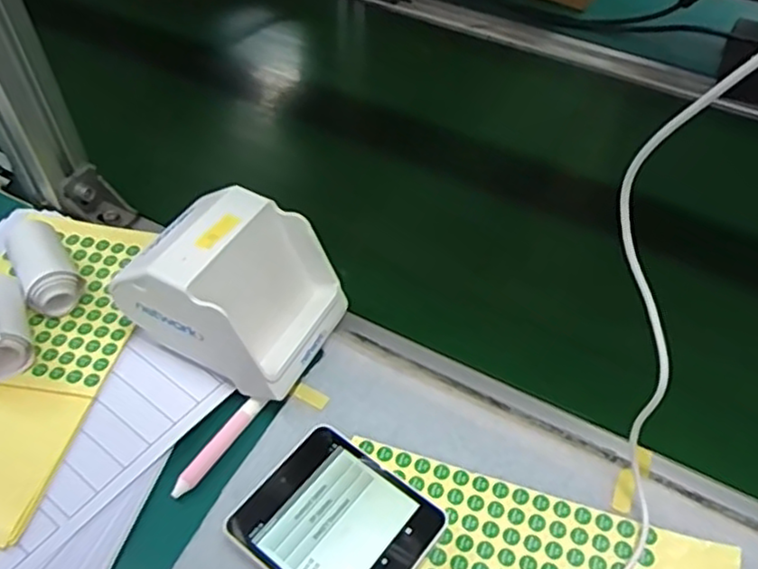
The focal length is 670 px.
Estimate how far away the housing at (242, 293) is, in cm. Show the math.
Edges: (159, 234), (322, 347)
Physical size ≈ 12.6 cm
Size in the image = √((322 - 159)² + (347 - 234)²) = 198 px
Depth = focal length · physical size / size in the image = 670 · 12.6 / 198 = 42.6 cm
